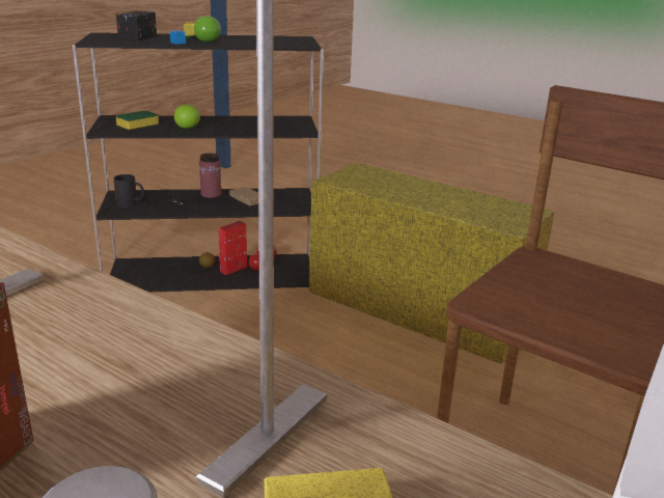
Input: From where the camera sits, does point [90, 322] lie nearer than point [130, 210]?
Output: yep
Input: Find the depth of point [0, 433]. Give it in inches. Just the number.
Output: 23
Input: in the picture how much farther away point [231, 440] is than point [626, 490]
Give it in inches. Just the number.
Output: 15
